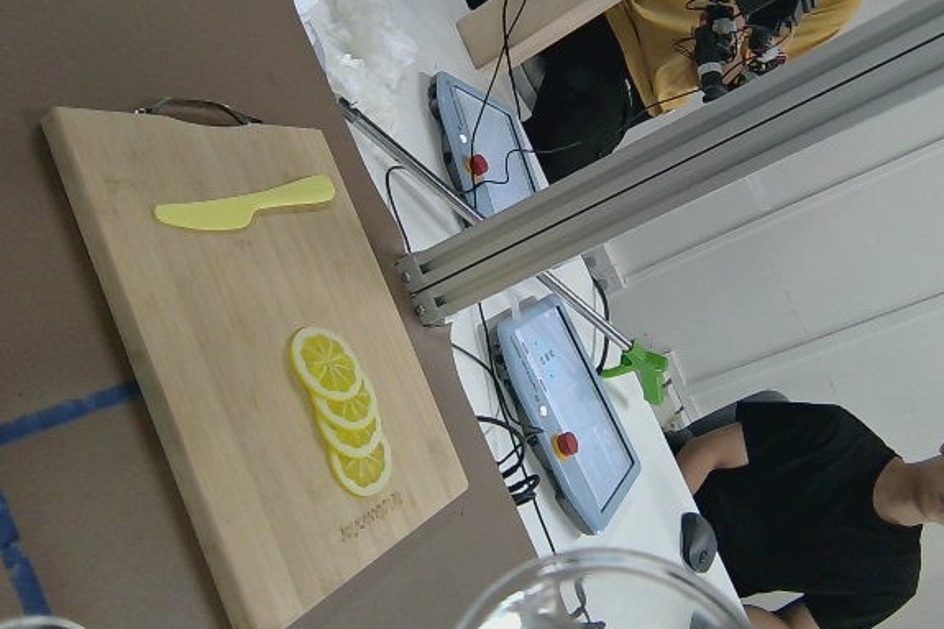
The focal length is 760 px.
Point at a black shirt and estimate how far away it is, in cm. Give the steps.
Pixel: (797, 524)
Endpoints: (776, 590), (866, 427)
Apparent size = √((866 − 776)² + (590 − 427)²) = 186 px
Actual size ≈ 39.8 cm
Depth = focal length × actual size / apparent size = 760 × 39.8 / 186 = 162.6 cm
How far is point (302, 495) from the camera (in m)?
0.481
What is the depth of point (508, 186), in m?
1.157
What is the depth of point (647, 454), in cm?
126.2
